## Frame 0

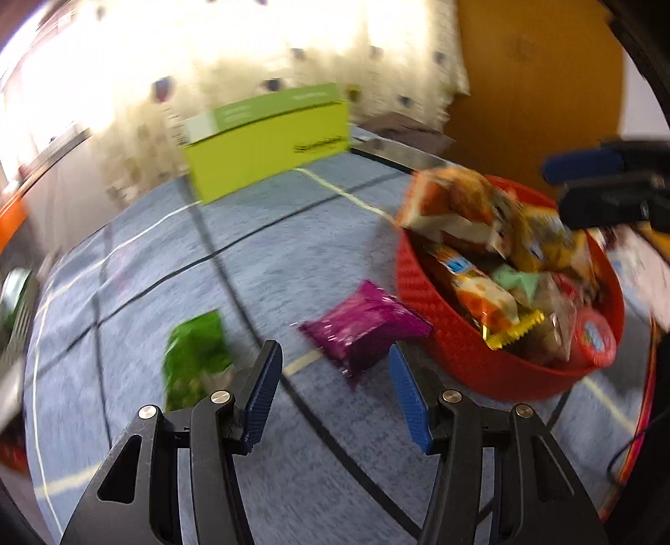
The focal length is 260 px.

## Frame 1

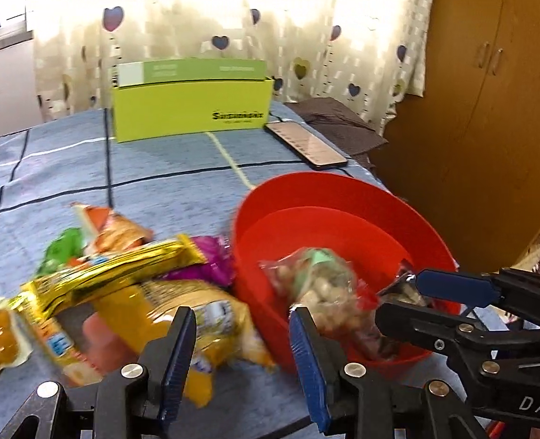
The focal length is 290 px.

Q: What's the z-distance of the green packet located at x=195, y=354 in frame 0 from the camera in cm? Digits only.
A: 13.9
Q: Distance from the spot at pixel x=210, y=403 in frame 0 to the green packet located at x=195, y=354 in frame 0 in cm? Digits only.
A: 8.4
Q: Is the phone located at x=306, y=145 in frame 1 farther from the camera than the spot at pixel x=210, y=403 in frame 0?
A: yes
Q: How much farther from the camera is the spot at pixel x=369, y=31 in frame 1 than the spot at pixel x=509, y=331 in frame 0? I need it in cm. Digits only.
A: 66.0
